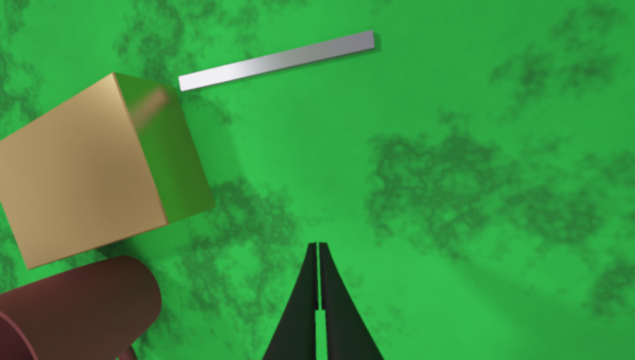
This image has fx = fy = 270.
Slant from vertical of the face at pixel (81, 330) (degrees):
1°
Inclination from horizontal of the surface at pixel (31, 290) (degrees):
89°
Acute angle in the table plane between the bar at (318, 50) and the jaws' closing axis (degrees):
5°
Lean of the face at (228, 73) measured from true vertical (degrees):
90°
